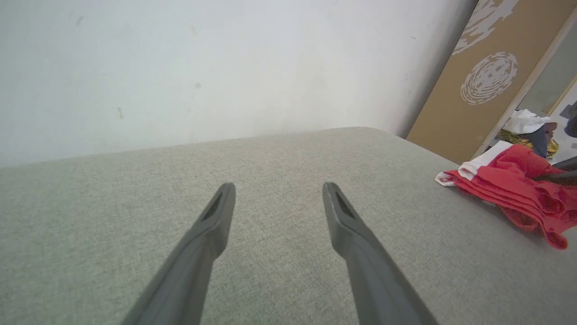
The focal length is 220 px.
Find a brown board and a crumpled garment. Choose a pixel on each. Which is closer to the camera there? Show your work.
Brown board: at (487, 76), depth ≈ 73.1 cm
Crumpled garment: at (514, 189), depth ≈ 25.6 cm
Compare the depths: 25.6 < 73.1
Closer: crumpled garment
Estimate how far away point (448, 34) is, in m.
0.786
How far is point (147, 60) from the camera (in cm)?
34.3
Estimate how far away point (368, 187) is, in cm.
27.1
